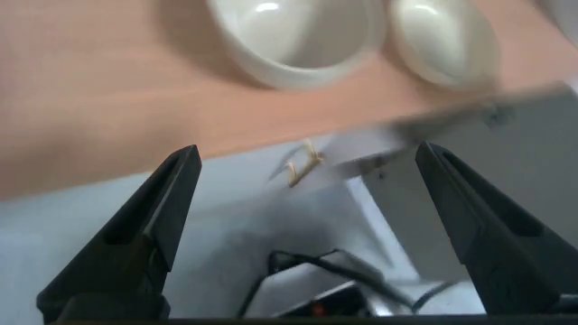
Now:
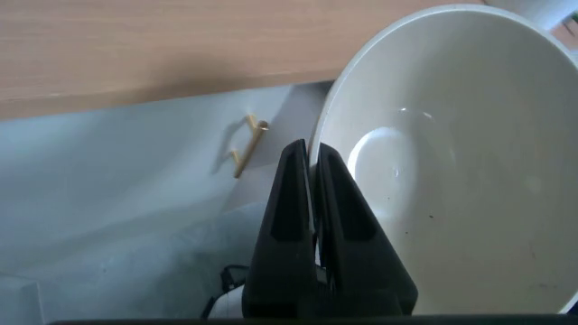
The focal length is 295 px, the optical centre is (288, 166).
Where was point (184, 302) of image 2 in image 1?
[233, 275]
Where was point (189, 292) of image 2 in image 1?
[237, 267]
